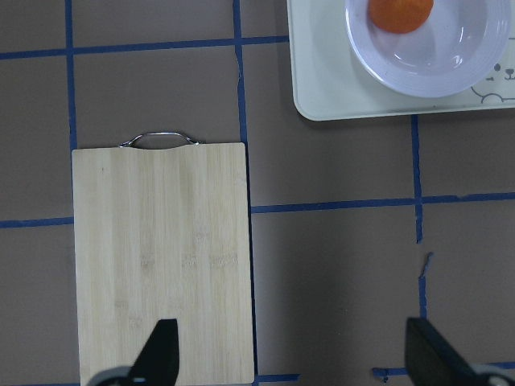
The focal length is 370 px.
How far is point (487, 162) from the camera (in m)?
0.52
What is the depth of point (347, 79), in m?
0.52
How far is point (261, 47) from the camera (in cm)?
52.6
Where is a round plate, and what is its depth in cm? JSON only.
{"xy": [435, 60], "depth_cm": 52.0}
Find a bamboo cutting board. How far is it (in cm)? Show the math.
Location: (162, 215)
Edges: (75, 269), (248, 262)
Apparent span = sqrt((248 - 75)^2 + (269 - 262)^2) = 173 px
Physical span ≈ 24.3 cm
Distance = focal length * physical span / apparent span = 370 * 24.3 / 173 = 52.0 cm
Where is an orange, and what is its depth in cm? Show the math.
Location: (397, 16)
Edges: (369, 16), (428, 16)
Apparent span = 428 - 369 = 59 px
Physical span ≈ 7.3 cm
Distance = focal length * physical span / apparent span = 370 * 7.3 / 59 = 45.8 cm
